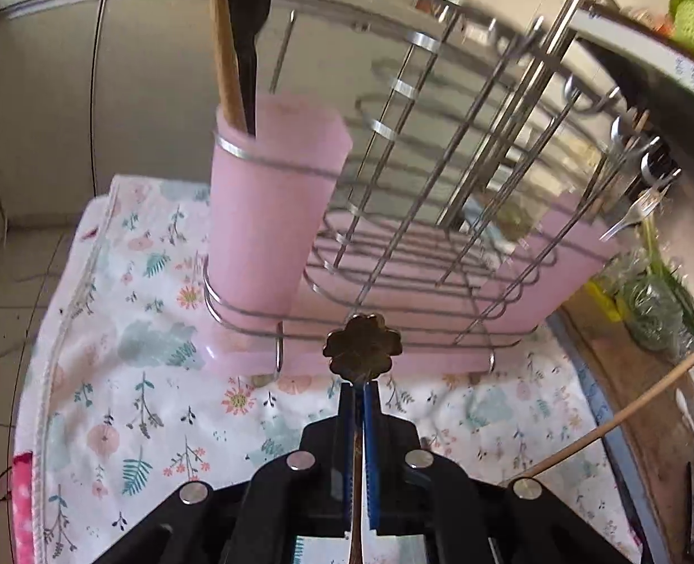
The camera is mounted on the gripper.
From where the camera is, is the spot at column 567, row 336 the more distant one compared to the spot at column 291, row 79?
nope
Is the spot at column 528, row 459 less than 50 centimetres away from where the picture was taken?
yep
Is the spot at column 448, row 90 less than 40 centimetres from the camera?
nope
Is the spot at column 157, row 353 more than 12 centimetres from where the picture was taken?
yep
